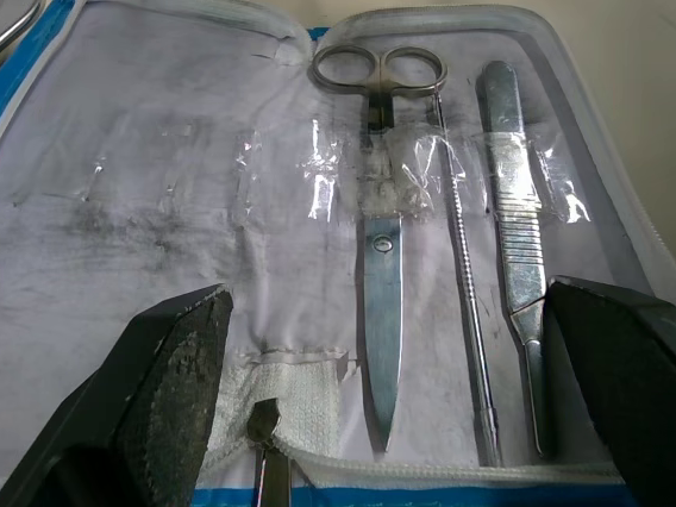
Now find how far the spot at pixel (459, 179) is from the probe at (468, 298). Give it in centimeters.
~3.4 cm

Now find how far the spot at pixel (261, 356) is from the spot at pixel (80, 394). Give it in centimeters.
~3.8 cm

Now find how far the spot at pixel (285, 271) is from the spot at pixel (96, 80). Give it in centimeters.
~8.7 cm

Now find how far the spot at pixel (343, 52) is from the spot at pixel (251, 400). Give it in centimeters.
~11.7 cm

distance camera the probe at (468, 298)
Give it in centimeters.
~10.2 cm

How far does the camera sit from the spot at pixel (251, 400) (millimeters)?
~91 mm

